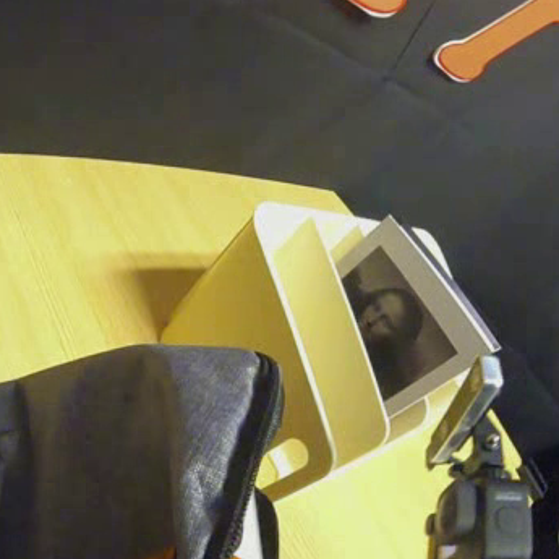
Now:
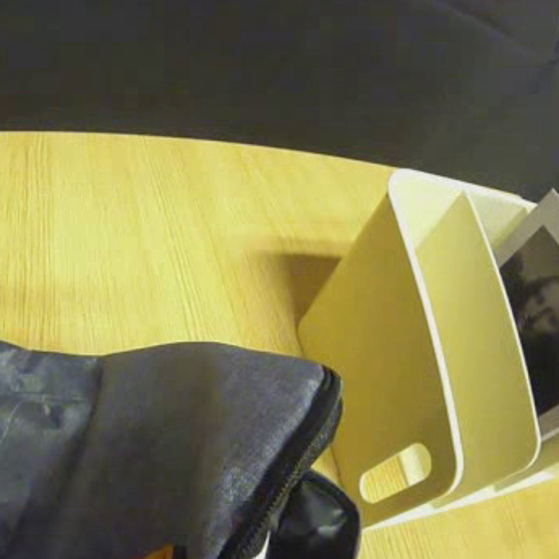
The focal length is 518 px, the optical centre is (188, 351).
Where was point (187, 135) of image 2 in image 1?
[33, 151]
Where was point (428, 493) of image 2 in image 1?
[306, 480]
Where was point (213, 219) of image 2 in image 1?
[69, 239]
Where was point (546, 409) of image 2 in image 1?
[389, 396]
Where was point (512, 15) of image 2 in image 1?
[360, 40]
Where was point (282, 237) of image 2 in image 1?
[133, 252]
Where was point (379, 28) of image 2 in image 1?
[235, 52]
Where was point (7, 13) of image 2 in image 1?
out of view
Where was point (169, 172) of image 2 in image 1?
[20, 192]
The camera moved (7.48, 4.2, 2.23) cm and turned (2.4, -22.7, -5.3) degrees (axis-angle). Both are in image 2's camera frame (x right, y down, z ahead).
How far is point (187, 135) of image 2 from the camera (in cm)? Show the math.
Same point in image 1: (33, 151)
Lens distortion: too large to triangulate
Estimated depth ~ 58.6 cm
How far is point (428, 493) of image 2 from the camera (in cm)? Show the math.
Same point in image 1: (306, 480)
Lens distortion: too large to triangulate
Estimated depth ~ 29.2 cm
